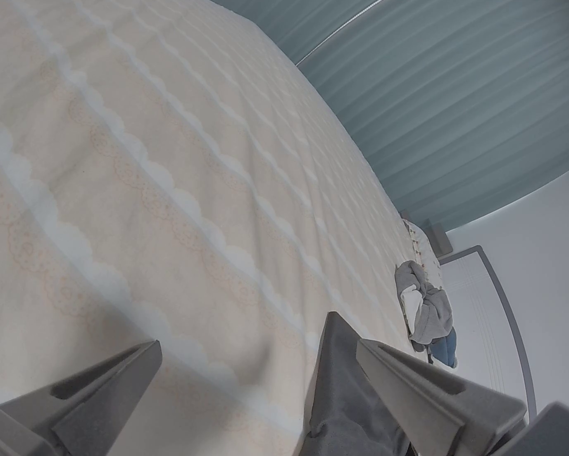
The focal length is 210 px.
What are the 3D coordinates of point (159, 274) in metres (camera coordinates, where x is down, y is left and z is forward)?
(0.027, 0.071, 0.109)

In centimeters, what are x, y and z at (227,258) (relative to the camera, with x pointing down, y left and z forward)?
(2.2, 4.2, 15.4)

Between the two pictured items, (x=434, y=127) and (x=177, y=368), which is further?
(x=434, y=127)

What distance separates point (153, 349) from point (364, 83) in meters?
1.613

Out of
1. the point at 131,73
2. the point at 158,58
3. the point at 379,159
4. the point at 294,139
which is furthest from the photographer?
the point at 379,159

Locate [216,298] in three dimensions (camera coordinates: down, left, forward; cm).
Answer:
(4.6, 4.4, 13.2)

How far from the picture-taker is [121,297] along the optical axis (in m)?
0.087

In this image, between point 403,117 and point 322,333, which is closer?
point 322,333

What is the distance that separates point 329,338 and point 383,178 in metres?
1.602

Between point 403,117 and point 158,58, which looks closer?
point 158,58

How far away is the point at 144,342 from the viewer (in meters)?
0.086

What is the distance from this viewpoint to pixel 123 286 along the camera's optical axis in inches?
3.54

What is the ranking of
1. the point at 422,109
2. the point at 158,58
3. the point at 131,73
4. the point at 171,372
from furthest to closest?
the point at 422,109
the point at 158,58
the point at 131,73
the point at 171,372

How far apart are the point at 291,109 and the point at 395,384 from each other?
50.3 cm

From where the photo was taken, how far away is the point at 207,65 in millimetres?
262

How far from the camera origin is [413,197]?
5.172ft

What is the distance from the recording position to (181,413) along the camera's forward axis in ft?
0.264

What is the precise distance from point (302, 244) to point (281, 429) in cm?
17.8

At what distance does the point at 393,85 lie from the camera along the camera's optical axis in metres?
1.173

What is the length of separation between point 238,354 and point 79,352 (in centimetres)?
9.3

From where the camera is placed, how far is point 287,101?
1.514 ft

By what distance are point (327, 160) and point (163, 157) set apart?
1.315 ft

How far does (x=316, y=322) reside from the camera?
0.204 m
